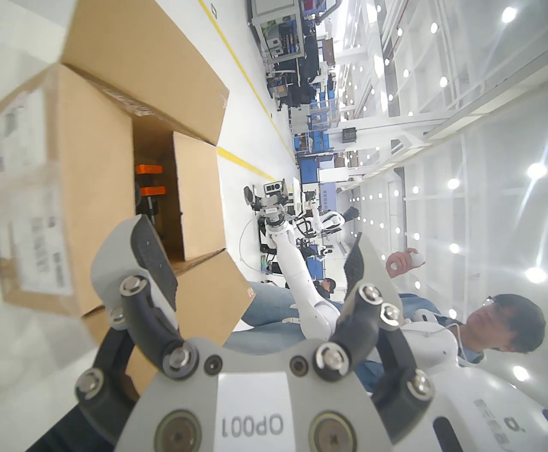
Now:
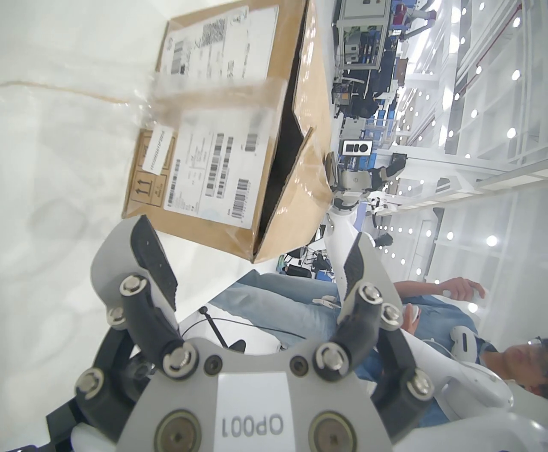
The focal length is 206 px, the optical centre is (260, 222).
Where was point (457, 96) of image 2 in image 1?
[387, 61]
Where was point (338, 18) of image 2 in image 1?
[252, 16]
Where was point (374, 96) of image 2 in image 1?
[309, 81]
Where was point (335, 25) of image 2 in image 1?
[251, 24]
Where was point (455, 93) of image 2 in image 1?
[385, 59]
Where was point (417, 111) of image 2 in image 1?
[355, 84]
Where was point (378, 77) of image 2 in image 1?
[306, 63]
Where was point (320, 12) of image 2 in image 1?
[230, 16]
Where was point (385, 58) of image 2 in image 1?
[308, 44]
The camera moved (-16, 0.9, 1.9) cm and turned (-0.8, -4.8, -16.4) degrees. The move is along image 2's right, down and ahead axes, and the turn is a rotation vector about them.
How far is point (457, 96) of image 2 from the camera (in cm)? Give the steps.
In image 1: (387, 61)
Lens distortion: too large to triangulate
Depth by eye ≈ 531.0 cm
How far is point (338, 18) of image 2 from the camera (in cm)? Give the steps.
In image 1: (252, 16)
Lens distortion: too large to triangulate
Depth by eye ≈ 316.4 cm
